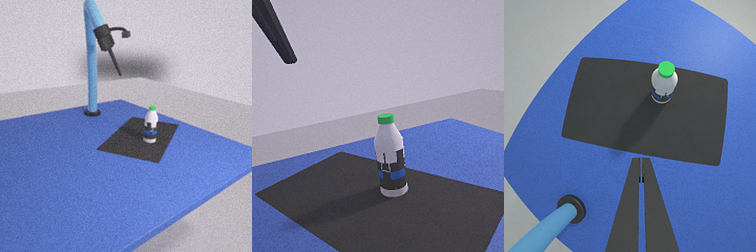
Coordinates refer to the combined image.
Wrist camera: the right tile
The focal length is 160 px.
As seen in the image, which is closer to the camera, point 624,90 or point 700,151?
point 700,151

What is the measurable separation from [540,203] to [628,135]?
0.378 metres

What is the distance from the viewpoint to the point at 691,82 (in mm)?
419

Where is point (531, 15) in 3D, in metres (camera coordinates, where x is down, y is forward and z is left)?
(-1.679, 1.749, 1.566)

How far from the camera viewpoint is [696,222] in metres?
0.373

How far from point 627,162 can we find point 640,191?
85 mm

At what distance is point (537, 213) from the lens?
0.437 meters

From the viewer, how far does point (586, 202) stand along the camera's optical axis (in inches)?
16.54

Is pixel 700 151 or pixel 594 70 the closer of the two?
pixel 700 151

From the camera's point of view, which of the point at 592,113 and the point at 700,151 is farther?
the point at 592,113

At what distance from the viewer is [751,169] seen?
36.7 cm

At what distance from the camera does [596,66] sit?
0.461 metres

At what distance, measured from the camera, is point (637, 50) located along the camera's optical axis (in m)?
0.450

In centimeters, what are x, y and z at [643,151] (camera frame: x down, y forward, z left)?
(6.8, 41.5, -3.5)

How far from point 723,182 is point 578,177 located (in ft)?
1.351

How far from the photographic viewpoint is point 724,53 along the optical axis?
41.4 centimetres

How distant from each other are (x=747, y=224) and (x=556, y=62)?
1.956 m
